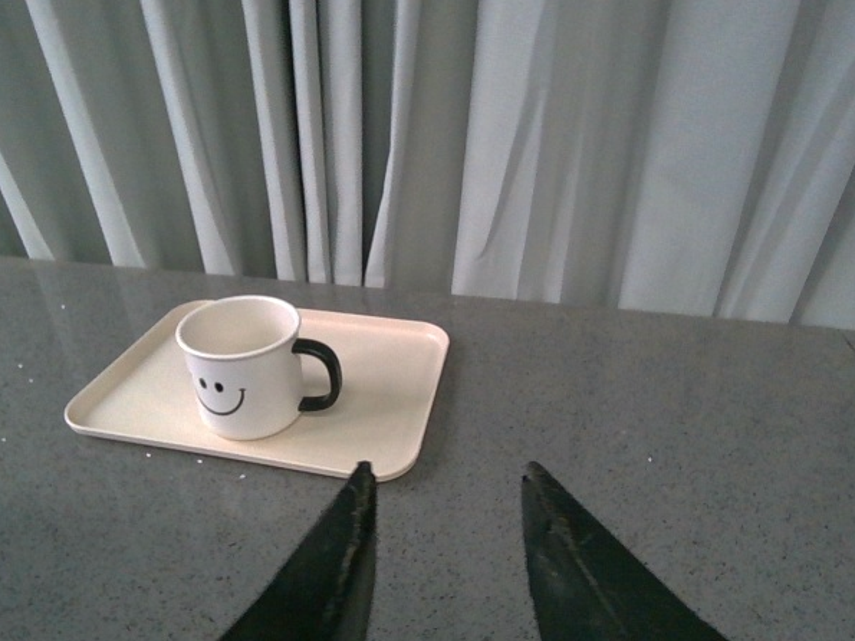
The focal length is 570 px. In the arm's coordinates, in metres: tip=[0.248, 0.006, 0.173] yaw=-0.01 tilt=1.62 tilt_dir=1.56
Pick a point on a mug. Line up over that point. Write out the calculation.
Mug: at (245, 400)
Where the gripper would land: below the picture
Offset right in the picture ~ -0.131 m
Offset up in the picture ~ 0.290 m
Picture right, in the arm's axes = (cos(yaw), sin(yaw)) = (cos(-0.01), sin(-0.01)) = (1.000, -0.010)
Picture up, in the arm's axes = (-sin(yaw), cos(yaw)) = (0.010, 1.000)
Move = offset right * picture right + offset up * picture up = -0.131 * (1.000, -0.010) + 0.290 * (0.010, 1.000) = (-0.128, 0.291) m
Target = tip + move = (0.248, 0.006) + (-0.128, 0.291) = (0.120, 0.297) m
Length of the move = sqrt((-0.128)**2 + 0.291**2) = 0.318 m
Lined up before the move (within 0.02 m)? 0.318 >= 0.02, so no
